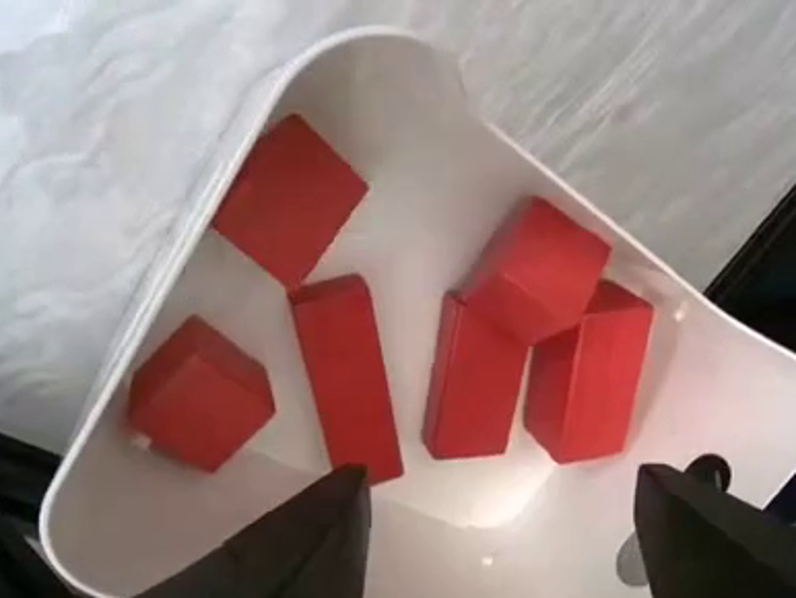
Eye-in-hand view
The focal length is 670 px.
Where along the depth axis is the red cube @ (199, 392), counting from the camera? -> Roughly 7.2 inches.
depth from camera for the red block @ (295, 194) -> Roughly 6.8 inches.
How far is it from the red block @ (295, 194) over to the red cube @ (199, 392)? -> Roughly 2.4 inches.
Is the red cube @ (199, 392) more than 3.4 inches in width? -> Nope.
